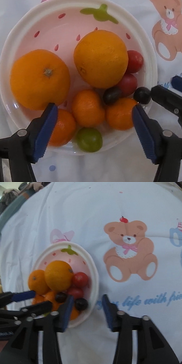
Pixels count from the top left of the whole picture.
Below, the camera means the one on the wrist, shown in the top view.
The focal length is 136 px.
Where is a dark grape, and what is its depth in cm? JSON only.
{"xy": [111, 95], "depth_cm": 14.5}
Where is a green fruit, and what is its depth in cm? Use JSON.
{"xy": [89, 139], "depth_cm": 13.9}
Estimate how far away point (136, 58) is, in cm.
16.0
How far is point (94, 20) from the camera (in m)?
0.17
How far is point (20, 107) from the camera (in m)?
0.14
